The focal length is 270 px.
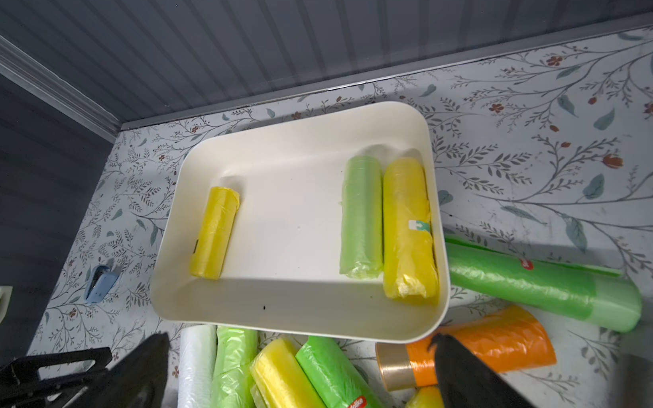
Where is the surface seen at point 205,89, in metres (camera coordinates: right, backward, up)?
(-0.257, -0.542, 0.227)

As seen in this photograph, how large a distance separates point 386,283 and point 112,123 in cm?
76.5

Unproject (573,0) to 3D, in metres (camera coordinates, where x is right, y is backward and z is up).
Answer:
(0.317, -0.371, 0.245)

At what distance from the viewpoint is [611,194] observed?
31.5 cm

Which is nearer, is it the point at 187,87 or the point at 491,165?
the point at 491,165

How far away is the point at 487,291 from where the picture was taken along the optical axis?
0.945 feet

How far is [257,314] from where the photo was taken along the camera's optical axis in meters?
0.356

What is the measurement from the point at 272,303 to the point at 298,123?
9.25 inches

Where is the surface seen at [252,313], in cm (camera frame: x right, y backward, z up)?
(-10.1, -35.8, -13.7)

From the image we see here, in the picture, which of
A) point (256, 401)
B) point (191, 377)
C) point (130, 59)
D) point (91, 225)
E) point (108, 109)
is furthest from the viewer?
point (108, 109)

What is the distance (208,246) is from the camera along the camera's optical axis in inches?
14.86

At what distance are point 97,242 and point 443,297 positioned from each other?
627 millimetres

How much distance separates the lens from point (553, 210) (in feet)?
1.060

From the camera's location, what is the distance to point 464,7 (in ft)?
1.251

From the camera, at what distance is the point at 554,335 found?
285 mm

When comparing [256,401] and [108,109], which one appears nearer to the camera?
[256,401]

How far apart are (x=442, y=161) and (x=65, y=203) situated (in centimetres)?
78.8

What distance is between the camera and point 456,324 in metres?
0.307

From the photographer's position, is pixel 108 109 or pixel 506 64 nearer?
pixel 506 64

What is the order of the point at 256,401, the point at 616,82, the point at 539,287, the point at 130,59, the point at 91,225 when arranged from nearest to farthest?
the point at 539,287, the point at 256,401, the point at 616,82, the point at 130,59, the point at 91,225

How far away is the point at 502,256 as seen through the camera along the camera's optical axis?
289mm

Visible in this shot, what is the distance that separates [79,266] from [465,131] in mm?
726

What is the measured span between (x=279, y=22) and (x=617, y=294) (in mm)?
492
